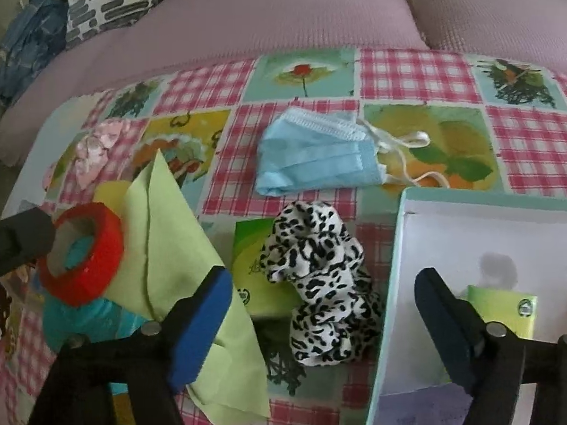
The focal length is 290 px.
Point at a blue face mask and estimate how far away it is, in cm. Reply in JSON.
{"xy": [306, 151], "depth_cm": 20.2}
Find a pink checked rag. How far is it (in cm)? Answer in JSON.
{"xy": [93, 147], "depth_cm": 25.1}
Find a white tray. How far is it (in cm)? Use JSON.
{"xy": [545, 247], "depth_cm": 15.7}
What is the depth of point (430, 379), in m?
0.13
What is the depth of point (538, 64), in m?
0.28
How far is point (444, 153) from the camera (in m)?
0.22
